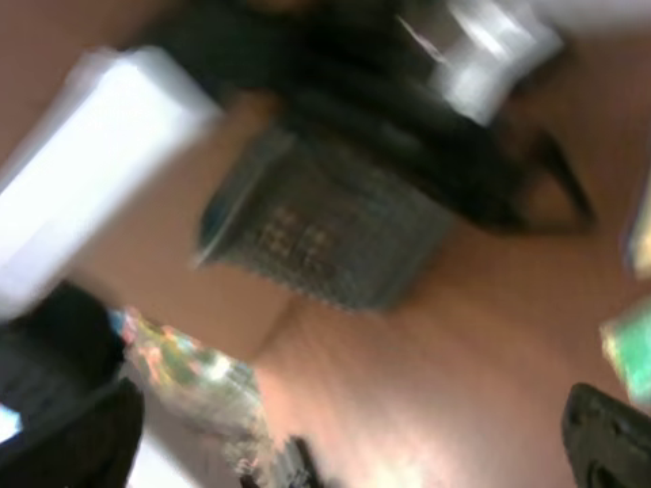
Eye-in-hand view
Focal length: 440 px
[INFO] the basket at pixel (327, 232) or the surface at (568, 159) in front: the surface at (568, 159)
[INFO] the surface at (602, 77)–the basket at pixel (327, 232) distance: 38 centimeters
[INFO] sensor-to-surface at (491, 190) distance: 25 centimeters
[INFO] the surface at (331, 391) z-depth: 66 centimeters
